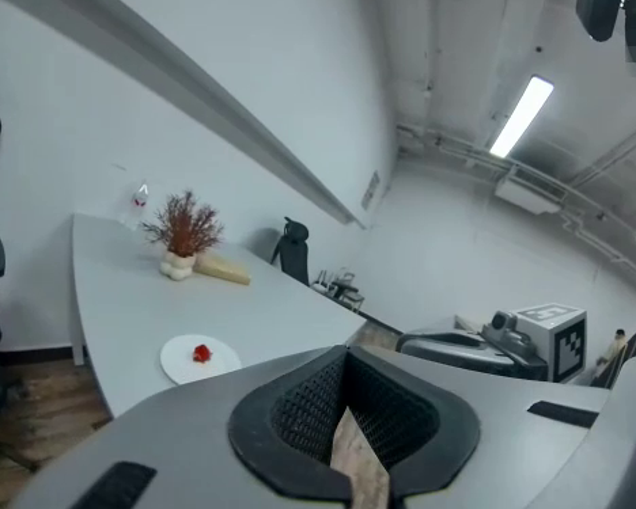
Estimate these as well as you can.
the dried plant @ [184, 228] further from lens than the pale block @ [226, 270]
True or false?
False.
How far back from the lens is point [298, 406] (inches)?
Around 2.7 in.
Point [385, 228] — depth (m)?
Around 3.333 m.
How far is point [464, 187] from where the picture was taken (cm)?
Around 283.3 cm.
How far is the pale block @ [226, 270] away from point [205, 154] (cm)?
Around 65.6 cm.
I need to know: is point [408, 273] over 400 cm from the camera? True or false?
False.
